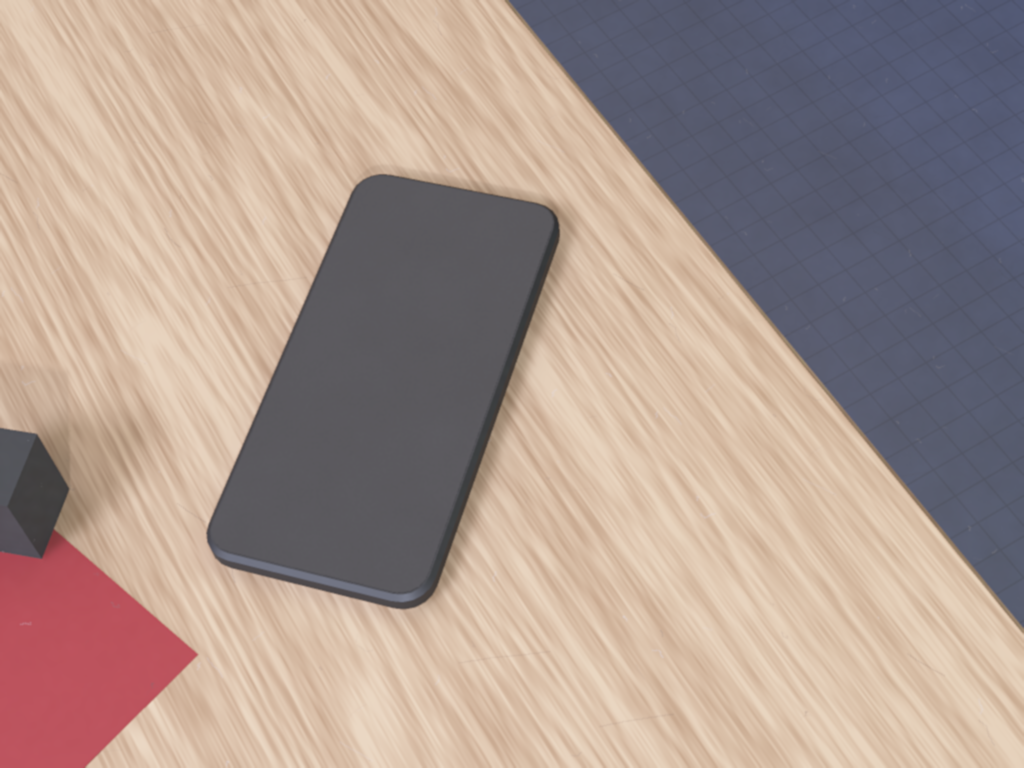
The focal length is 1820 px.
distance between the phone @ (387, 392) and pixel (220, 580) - 7.4 centimetres.
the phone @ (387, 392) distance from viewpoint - 54.2 centimetres.
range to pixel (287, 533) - 51.9 centimetres.
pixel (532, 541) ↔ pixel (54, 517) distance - 14.1 centimetres.
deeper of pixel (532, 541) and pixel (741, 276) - Pixel (741, 276).
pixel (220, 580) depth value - 52.2 centimetres.
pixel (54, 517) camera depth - 53.4 centimetres.
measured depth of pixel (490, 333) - 55.0 centimetres.
